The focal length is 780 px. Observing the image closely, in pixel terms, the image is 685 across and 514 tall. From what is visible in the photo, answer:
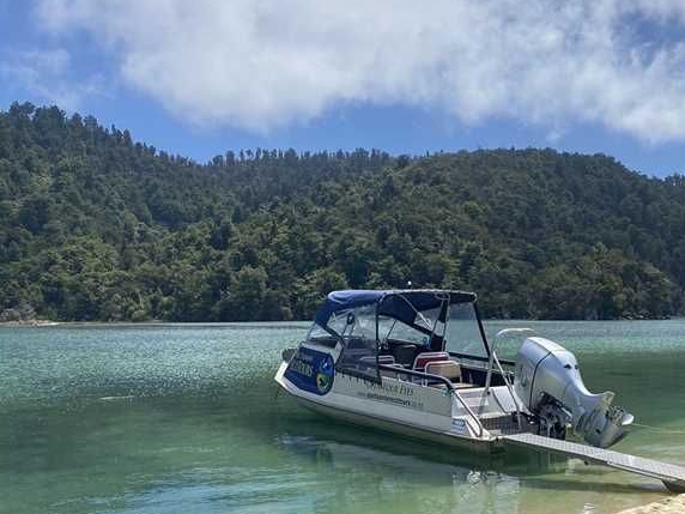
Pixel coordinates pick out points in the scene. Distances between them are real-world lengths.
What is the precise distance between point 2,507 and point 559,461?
9.29 metres

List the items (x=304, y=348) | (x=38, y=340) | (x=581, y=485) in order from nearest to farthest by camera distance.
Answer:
(x=581, y=485) < (x=304, y=348) < (x=38, y=340)

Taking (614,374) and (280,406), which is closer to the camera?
(280,406)

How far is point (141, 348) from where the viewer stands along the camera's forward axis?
58599mm

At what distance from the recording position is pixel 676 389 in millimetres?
24734

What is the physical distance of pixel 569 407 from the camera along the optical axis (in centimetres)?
1335

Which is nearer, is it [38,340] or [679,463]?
[679,463]

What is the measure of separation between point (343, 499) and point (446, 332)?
22.8 ft

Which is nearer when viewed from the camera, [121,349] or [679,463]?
[679,463]

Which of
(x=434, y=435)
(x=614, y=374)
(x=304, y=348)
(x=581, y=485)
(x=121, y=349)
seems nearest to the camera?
(x=581, y=485)

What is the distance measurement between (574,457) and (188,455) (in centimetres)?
806

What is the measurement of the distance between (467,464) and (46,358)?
38.8 m

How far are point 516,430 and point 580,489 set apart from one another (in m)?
2.22

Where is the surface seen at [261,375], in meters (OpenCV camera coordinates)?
(-3.30, 4.90, 32.52)

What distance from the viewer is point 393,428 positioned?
52.0ft

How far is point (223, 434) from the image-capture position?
18.7 metres

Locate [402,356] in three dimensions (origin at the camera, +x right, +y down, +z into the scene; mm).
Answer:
(1441, 2365, 18400)

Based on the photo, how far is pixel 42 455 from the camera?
16.8 m

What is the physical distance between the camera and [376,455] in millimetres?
15416

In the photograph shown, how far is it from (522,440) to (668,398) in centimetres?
1185

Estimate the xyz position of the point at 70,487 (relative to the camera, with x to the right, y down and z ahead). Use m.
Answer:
(-4.70, 3.99, 13.95)

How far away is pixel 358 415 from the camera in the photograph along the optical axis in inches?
664

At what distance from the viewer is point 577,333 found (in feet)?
234
